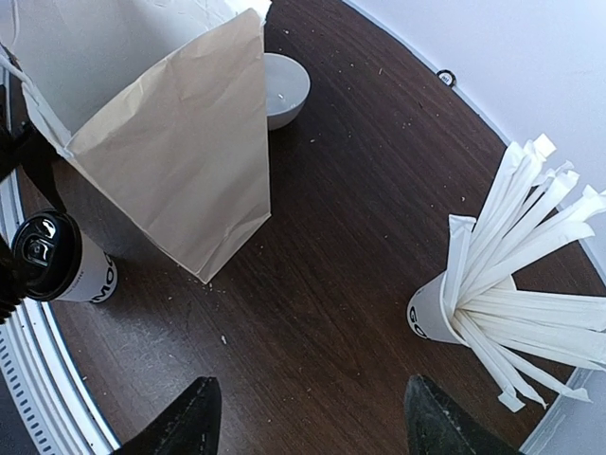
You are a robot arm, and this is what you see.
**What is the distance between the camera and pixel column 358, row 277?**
363 mm

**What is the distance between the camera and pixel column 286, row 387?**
312 mm

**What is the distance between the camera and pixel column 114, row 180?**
128 mm

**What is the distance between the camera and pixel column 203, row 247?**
273 mm

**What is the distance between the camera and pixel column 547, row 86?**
368 mm

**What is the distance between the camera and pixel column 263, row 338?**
329 mm

